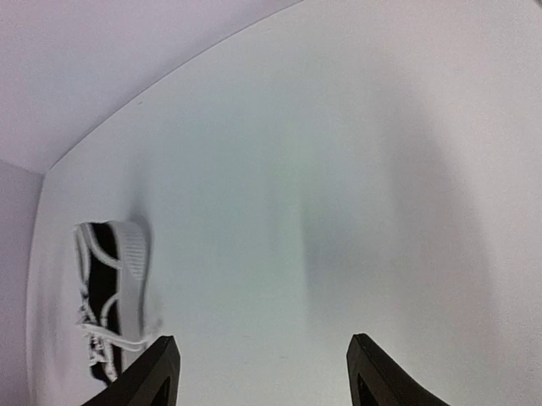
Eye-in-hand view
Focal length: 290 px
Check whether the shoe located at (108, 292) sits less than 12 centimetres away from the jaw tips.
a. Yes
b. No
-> b
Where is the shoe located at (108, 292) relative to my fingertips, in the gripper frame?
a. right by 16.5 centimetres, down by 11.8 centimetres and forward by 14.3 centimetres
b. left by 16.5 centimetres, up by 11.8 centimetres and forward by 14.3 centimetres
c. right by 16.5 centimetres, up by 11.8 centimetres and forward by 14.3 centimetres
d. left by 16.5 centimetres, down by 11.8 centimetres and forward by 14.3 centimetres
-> d
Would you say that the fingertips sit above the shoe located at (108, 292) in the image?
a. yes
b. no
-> b
